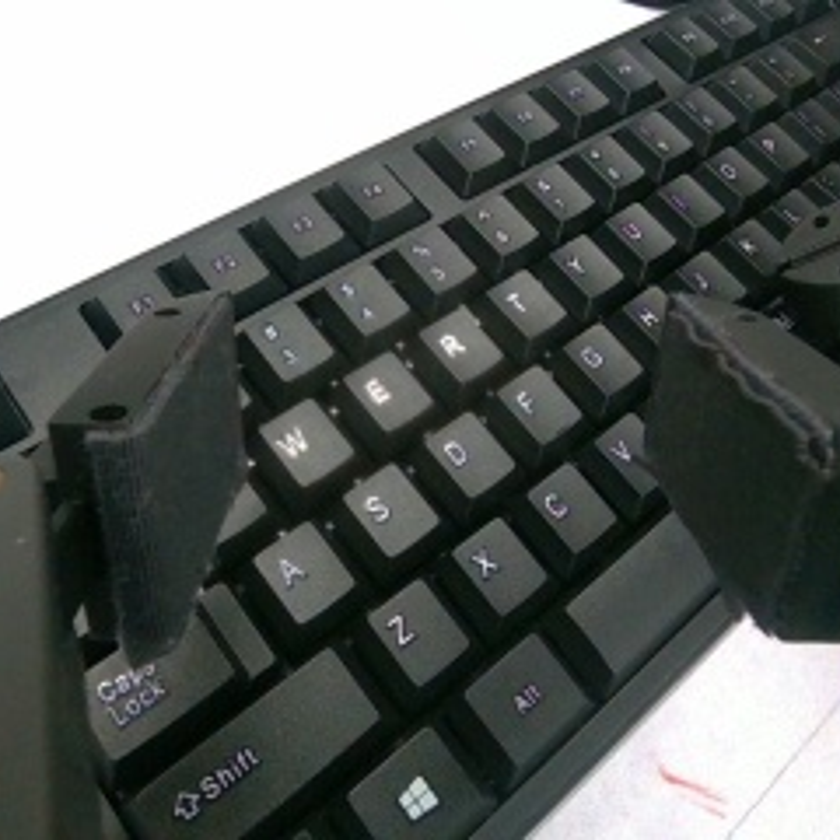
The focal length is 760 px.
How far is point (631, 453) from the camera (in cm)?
14.9
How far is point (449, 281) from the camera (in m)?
0.16
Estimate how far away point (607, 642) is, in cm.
13.2
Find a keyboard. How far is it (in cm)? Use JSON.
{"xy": [463, 607], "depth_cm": 13.3}
